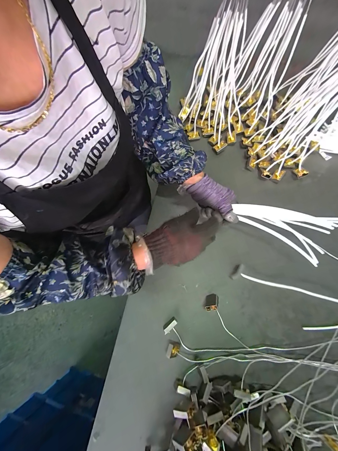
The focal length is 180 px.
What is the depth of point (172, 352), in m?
0.38
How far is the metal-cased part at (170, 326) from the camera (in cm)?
41.4
